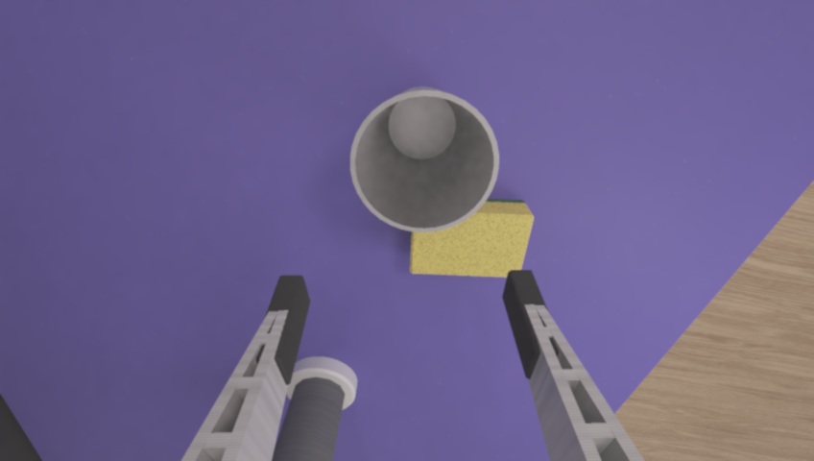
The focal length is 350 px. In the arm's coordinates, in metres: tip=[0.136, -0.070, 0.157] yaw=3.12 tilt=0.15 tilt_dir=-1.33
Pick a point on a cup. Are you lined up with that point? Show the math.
Cup: pixel (424, 160)
Where the gripper would land: (411, 146)
Gap right in the picture ≈ 0.011 m
Gap up in the picture ≈ -0.012 m
Picture right, in the arm's axes = (cos(yaw), sin(yaw)) = (cos(3.12), sin(3.12)) = (-1.000, 0.022)
Picture up, in the arm's axes = (-sin(yaw), cos(yaw)) = (-0.022, -1.000)
Move = gap right × picture right + gap up × picture up = 0.011 × (-1.000, 0.022) + (-0.012) × (-0.022, -1.000) = (-0.011, 0.012) m
Target = tip + move = (0.136, -0.070) + (-0.011, 0.012) = (0.125, -0.058) m
Distance to move = √((-0.011)² + 0.012²) = 0.016 m
Lined up (within 0.02 m)? 0.016 < 0.02, so yes
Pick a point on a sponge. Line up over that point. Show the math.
Sponge: pixel (476, 242)
Where the gripper would land: (411, 146)
Gap right in the picture ≈ 0.057 m
Gap up in the picture ≈ -0.079 m
Picture right, in the arm's axes = (cos(yaw), sin(yaw)) = (cos(3.12), sin(3.12)) = (-1.000, 0.022)
Picture up, in the arm's axes = (-sin(yaw), cos(yaw)) = (-0.022, -1.000)
Move = gap right × picture right + gap up × picture up = 0.057 × (-1.000, 0.022) + (-0.079) × (-0.022, -1.000) = (-0.055, 0.080) m
Target = tip + move = (0.136, -0.070) + (-0.055, 0.080) = (0.081, 0.010) m
Distance to move = √((-0.055)² + 0.080²) = 0.097 m
Already lined up (within 0.02 m)? 0.097 ≥ 0.02, so no
